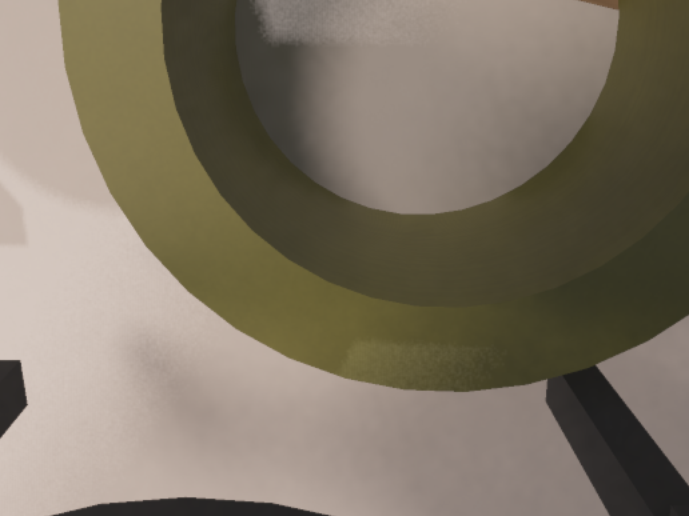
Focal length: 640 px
- Relative to my gripper, is the roll of tape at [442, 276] on the left or the right?
- right
- my fingertips and the surface at [253, 414], less than 10cm apart? (Y/N)
- Y
- Say whether the surface at [370, 154] is left of the gripper. (Y/N)
- N
- Check the wrist cam and decide if the hand goes up or down to aim at the surface at [370, 154].
- up
